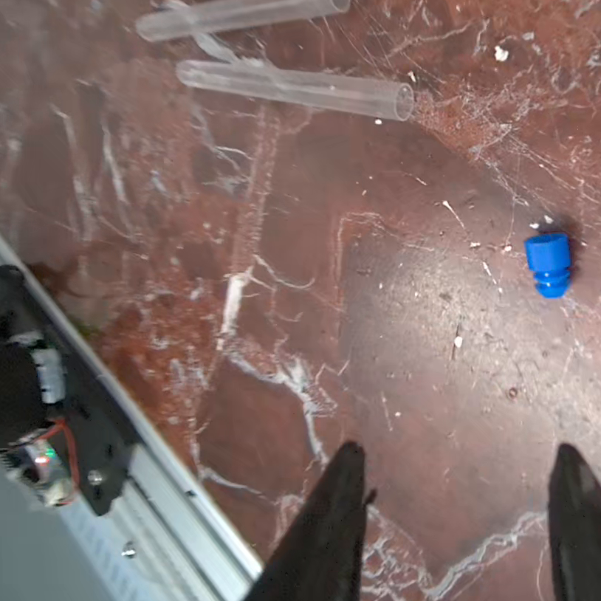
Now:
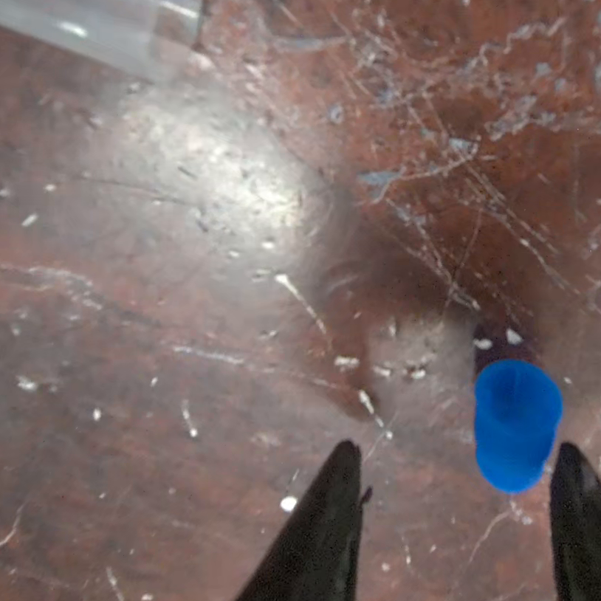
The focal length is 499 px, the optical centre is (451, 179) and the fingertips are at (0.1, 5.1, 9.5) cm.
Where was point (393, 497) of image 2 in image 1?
[508, 334]
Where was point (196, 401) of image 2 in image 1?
[417, 274]
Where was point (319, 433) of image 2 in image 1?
[468, 288]
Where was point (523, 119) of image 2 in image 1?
[527, 108]
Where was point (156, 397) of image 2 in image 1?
[402, 273]
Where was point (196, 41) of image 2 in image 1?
[412, 110]
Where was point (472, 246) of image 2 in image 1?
[518, 172]
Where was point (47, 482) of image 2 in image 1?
[361, 329]
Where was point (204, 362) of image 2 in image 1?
[420, 252]
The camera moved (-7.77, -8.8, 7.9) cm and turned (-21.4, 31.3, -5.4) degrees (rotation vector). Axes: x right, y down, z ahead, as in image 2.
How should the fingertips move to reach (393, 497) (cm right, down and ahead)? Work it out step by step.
In image 1: (508, 334)
Lens distortion: small
Without the rotation = (508, 334) rotated by (21.4, -31.3, 5.4) degrees = (214, 135)
Disparity in y = 135 - 497 = -362 px
Pixels from centre = 135 - 179 = -44 px
Depth = (focal length * move down - pixels from centre * move ahead) / disparity = (499 * (-8.8) - (-44) * 7.9) / (-362) = (-4391.2 - (-347.6)) / (-362) = -4043.6 / (-362) = 11.2 cm
Right of the camera: about -1.3 cm
Down from the camera: about 6.6 cm
Offset = (right, down, depth) - fingertips = (-1.3, 6.6, 11.2) - (0.1, 5.1, 9.5) = (-1.4, 1.5, 1.7) cm
Between the fingers? no
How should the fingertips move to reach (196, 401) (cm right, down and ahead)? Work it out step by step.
In image 1: (417, 274)
Lens distortion: small
Without the rotation = (417, 274) rotated by (21.4, -31.3, 5.4) degrees = (94, 60)
Disparity in y = 60 - 401 = -341 px
Pixels from centre = 60 - 179 = -119 px
Depth = (focal length * move down - pixels from centre * move ahead) / disparity = (499 * (-8.8) - (-119) * 7.9) / (-341) = (-4391.2 - (-940.1)) / (-341) = -3451.1 / (-341) = 10.1 cm
Right of the camera: about -5.2 cm
Down from the camera: about 4.2 cm
Offset = (right, down, depth) - fingertips = (-5.2, 4.2, 10.1) - (0.1, 5.1, 9.5) = (-5.3, -0.9, 0.6) cm
Between the fingers? no
